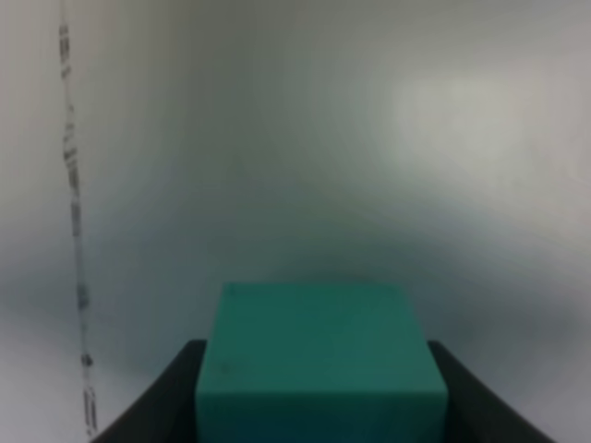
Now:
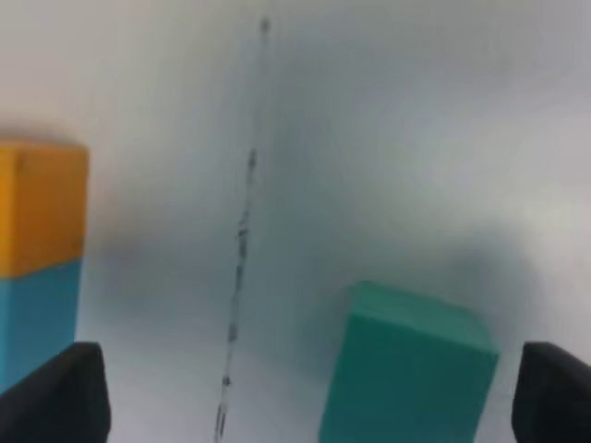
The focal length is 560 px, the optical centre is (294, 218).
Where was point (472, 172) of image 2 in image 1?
[390, 50]
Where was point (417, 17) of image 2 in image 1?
out of view
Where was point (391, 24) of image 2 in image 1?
out of view
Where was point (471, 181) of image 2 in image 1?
[389, 63]
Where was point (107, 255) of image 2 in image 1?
out of view
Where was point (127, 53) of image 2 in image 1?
out of view
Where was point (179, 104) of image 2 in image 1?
out of view
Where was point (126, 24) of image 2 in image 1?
out of view
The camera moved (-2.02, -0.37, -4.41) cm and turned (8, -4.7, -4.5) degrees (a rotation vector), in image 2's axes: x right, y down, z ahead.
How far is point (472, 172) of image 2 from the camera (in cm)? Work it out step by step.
Match in image 1: (390, 50)
Lens distortion: small
Without the rotation = (390, 50) rotated by (-8, 4.7, 4.5) degrees = (444, 140)
Disparity in y = 140 - 172 = -32 px
Pixels from centre = 140 - 218 = -78 px
Depth = (focal length * move down - pixels from centre * move ahead) / disparity = (560 * (-0.37) - (-78) * (-4.41)) / (-32) = (-207.2 - 343.98) / (-32) = -551.18 / (-32) = 17.2 cm
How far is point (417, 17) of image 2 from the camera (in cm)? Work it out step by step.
Match in image 1: out of view, so can't triangulate
Depth by eye: about 17.0 cm
